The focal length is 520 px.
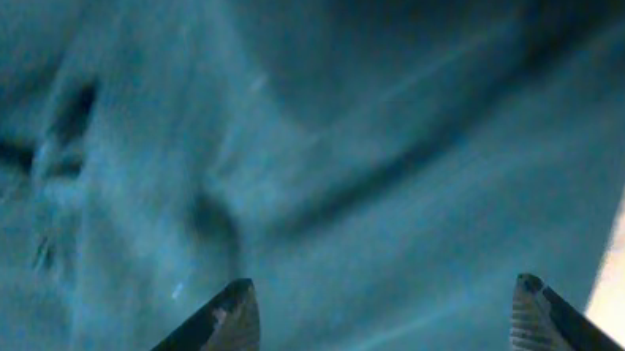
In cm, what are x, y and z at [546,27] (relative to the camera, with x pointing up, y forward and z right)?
(4.8, 15.5, 7.6)

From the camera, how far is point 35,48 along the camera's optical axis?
0.546ft

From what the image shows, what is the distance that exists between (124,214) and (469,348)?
14.9 cm

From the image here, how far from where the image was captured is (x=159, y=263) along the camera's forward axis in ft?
0.66

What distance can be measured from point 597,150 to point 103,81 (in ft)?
0.56

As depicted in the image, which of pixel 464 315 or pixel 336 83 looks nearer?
pixel 336 83

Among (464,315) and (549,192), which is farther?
(464,315)

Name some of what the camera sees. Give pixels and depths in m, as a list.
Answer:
- flat folded cloth (386, 116): 0.173 m

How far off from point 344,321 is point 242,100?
100 mm

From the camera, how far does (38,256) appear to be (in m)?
0.19

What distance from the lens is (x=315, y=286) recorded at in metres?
0.21

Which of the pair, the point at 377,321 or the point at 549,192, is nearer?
the point at 549,192

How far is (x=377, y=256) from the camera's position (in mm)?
200

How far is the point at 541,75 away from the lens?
0.16 meters

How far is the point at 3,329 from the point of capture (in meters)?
0.21

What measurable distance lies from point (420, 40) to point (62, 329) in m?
0.17

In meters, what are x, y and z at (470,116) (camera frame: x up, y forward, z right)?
(0.020, 0.171, 0.055)

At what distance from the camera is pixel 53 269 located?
19.7cm
